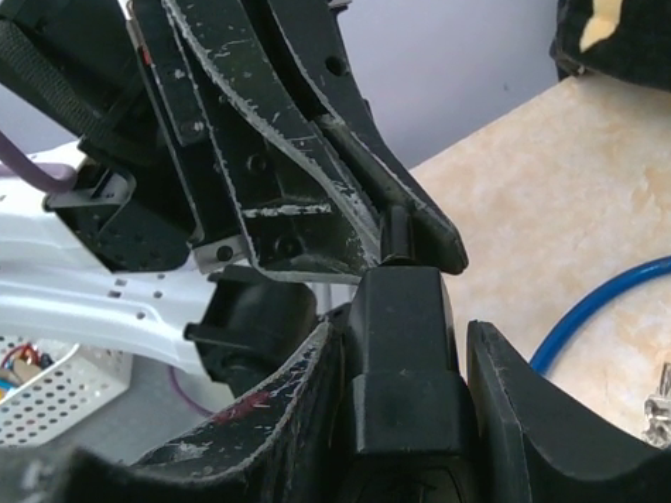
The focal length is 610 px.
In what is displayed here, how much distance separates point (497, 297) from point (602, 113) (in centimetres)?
21.6

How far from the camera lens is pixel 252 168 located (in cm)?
21.2

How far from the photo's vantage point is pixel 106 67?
27.4 centimetres

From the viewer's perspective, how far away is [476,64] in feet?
2.164

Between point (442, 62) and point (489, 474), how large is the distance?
24.94 inches

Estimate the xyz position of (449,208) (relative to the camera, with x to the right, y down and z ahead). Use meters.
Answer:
(0.116, -0.043, 0.603)

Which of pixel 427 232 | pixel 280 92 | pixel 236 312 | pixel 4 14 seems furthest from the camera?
pixel 236 312

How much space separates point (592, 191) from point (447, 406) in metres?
0.455

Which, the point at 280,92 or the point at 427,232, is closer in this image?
the point at 427,232

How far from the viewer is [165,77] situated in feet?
0.679

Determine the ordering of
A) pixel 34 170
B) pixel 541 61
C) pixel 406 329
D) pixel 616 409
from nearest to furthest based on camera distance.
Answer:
pixel 406 329
pixel 34 170
pixel 616 409
pixel 541 61

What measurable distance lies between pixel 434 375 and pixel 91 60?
0.228 m

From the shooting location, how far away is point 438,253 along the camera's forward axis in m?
0.166

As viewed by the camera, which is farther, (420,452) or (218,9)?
(218,9)

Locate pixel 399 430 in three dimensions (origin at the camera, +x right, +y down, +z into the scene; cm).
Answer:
(1.0, 2.8, 9.7)

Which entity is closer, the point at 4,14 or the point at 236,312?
the point at 4,14

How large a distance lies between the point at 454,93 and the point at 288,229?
520mm

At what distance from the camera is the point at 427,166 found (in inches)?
26.52

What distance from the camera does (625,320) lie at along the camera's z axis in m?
0.407

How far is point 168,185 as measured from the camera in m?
0.323

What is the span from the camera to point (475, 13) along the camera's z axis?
62.5cm

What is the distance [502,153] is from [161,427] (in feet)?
1.464

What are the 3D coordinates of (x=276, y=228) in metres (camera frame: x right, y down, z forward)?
(-0.019, -0.008, 0.216)
